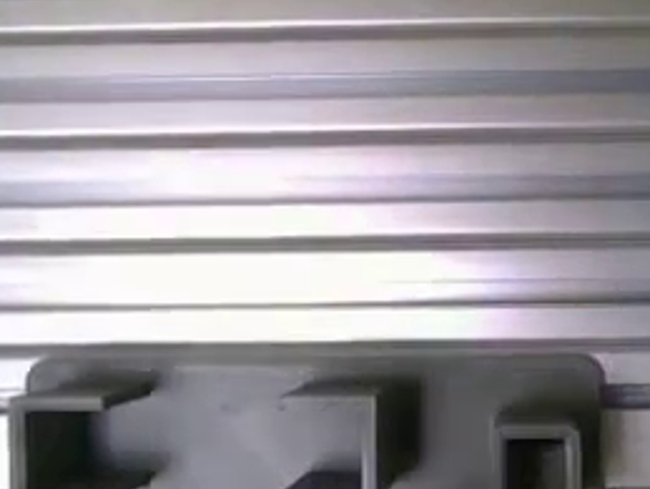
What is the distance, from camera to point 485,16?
0.370 meters

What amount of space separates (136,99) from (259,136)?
49 mm

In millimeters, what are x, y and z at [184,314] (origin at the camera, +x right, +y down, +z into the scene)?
(-52, 27, 392)

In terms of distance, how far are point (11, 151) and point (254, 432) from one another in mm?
143

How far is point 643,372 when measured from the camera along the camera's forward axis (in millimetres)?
354

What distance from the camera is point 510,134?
1.206ft

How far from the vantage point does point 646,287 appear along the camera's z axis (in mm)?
355

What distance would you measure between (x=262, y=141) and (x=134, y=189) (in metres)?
0.053

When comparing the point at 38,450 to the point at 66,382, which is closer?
the point at 38,450

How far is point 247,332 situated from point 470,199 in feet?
0.323

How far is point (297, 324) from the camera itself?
38.3cm

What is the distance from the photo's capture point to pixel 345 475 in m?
0.365

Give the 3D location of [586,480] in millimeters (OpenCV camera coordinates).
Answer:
(96, 87, 354)

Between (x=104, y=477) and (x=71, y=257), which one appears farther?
(x=71, y=257)

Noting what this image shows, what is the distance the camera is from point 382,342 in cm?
37.6

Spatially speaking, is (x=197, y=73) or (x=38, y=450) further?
(x=197, y=73)

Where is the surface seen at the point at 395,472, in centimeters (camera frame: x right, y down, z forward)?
(2.6, 8.4, 36.2)

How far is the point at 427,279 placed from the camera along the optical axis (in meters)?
0.373

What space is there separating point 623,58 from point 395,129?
89 mm

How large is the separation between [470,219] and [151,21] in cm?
14.2

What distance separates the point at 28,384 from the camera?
15.76 inches
